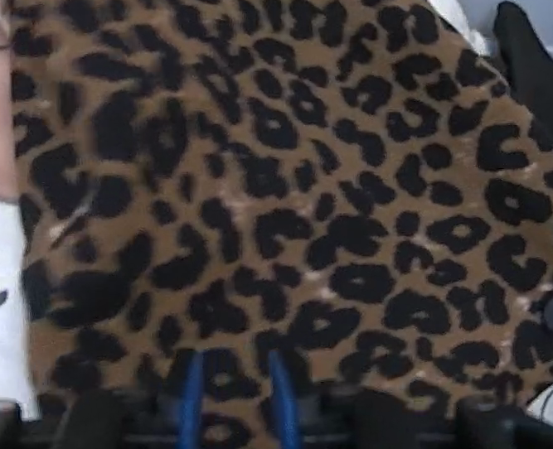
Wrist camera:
### Camera distance of the spot at x=504, y=445? Write numbers in words.
three inches

### Camera distance of the spot at x=541, y=27? Write numbers in words.
twenty-four inches

### Camera distance of the spot at x=484, y=25? Write numbers in words.
twenty-three inches

### Camera distance of the spot at x=325, y=439? Write numbers in words.
four inches

### Camera distance of the spot at x=546, y=9? Write numbers in words.
twenty-three inches

